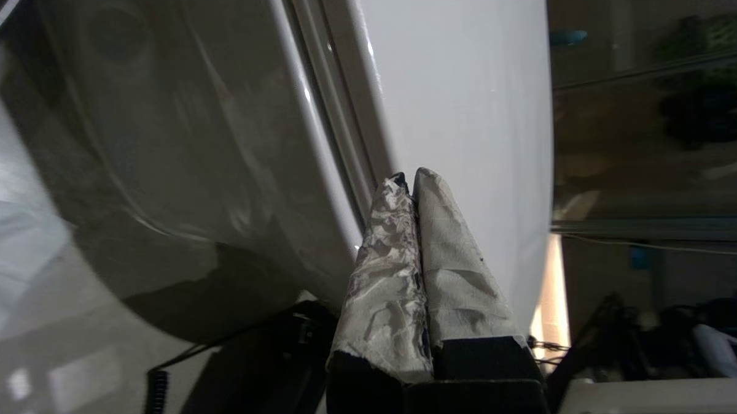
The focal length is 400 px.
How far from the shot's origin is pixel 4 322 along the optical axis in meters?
0.459

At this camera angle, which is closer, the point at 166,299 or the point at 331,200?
the point at 331,200

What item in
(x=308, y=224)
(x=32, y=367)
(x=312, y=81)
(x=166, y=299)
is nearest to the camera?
(x=312, y=81)

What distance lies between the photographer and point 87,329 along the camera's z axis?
0.514m

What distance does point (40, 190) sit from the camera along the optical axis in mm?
502

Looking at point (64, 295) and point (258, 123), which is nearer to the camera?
point (258, 123)

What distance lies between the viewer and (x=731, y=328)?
0.590 meters

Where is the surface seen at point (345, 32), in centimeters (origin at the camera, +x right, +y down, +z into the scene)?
(-1.2, -9.2, 21.2)

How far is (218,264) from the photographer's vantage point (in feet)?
2.164

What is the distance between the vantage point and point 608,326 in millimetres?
628

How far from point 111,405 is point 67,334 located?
10.9cm

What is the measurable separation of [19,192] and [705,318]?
976 mm

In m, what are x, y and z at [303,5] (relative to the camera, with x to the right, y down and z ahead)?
(-0.033, -0.104, 0.208)

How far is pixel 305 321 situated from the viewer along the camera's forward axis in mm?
541

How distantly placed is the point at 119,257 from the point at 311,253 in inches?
15.56

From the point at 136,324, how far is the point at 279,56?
49.9 centimetres

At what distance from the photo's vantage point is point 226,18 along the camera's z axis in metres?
0.228

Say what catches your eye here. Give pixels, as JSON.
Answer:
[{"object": "toilet bowl", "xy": [463, 103]}]
